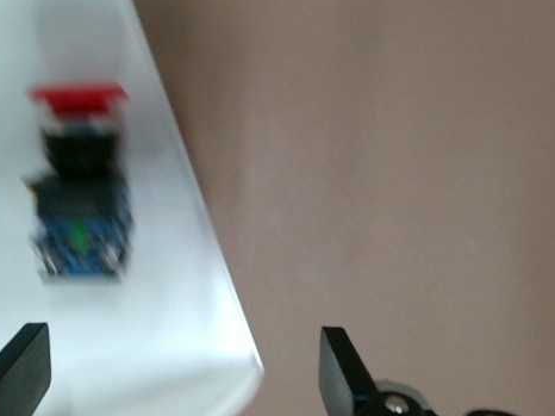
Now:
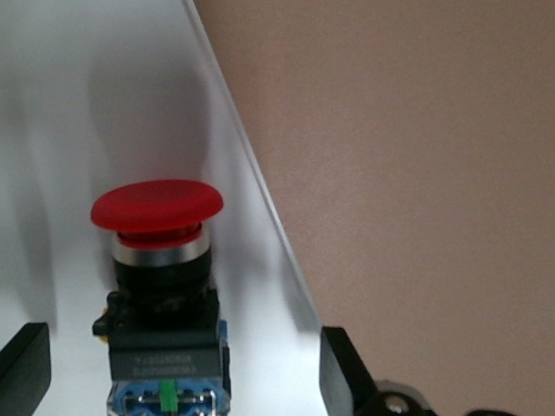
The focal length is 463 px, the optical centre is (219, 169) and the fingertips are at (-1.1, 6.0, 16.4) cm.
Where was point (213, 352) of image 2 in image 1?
[113, 201]
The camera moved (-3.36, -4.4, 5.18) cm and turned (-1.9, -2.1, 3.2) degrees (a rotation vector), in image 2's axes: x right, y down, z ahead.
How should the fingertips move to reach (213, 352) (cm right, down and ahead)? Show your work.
Match in image 1: (113, 201)
Lens distortion: small
Corrected for the turn = (113, 201) rotated by (1.9, 2.1, -3.2) degrees = (132, 191)
Parallax in y = 191 - 352 = -161 px
Pixels from centre = 191 - 169 = 22 px
Depth = (focal length · move down - pixels from centre · move ahead) / parallax = (463 · (-4.4) - 22 · 5.18) / (-161) = (-2037.2 - 113.96) / (-161) = -2151.16 / (-161) = 13.4 cm
Right of the camera = (x - centre x) · depth / focal length = (213 - 219) · 13.4 / 463 = -0.2 cm
Down from the camera = (y - centre y) · depth / focal length = (352 - 169) · 13.4 / 463 = 5.3 cm
From the fingertips = (right, down, depth) - fingertips = (-0.2, 5.3, 13.4) - (-1.1, 6.0, 16.4) = (0.9, -0.7, -3.0) cm
Between the fingers? maybe
